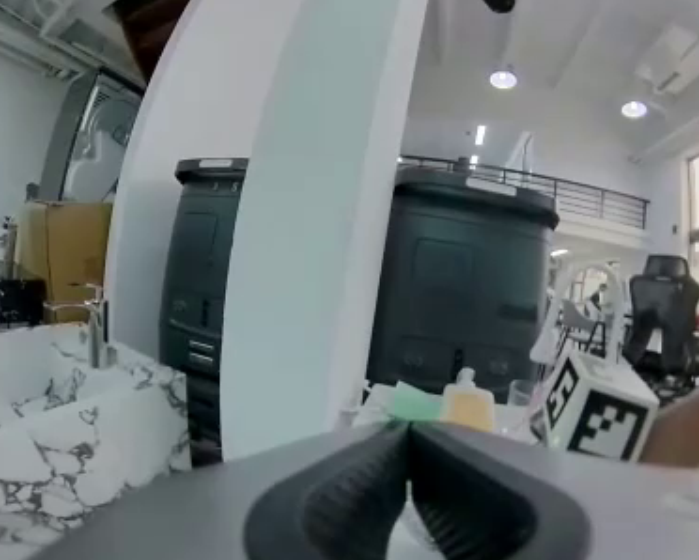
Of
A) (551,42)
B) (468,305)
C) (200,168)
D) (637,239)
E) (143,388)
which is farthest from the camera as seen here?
(637,239)

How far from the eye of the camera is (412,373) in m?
0.696

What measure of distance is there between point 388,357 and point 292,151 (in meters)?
0.525

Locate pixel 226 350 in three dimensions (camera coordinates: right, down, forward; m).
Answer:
(-0.220, 0.123, 0.490)

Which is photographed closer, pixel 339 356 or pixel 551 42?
pixel 339 356

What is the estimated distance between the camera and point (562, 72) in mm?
3769

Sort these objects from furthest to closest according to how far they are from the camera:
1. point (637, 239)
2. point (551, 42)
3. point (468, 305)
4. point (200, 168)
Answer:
point (637, 239) → point (551, 42) → point (200, 168) → point (468, 305)

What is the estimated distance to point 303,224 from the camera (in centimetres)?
44.2

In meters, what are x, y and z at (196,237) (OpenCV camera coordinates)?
(-0.518, -0.141, 0.924)

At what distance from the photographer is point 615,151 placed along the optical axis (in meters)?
4.140

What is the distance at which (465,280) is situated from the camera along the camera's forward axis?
0.676 metres

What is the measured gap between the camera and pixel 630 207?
13.690ft

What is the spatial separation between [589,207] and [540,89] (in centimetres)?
274.1

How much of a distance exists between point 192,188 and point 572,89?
678.7 centimetres

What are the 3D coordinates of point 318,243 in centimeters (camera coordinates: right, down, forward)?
(-4.8, -5.6, 43.4)

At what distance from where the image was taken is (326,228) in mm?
431

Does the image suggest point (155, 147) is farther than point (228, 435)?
Yes

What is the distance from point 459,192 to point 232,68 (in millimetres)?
1230

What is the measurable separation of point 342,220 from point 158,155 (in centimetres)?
97.1

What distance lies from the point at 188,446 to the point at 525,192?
96.8cm

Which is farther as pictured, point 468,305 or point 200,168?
point 200,168

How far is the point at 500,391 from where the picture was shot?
2.191 ft

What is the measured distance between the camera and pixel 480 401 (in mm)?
445
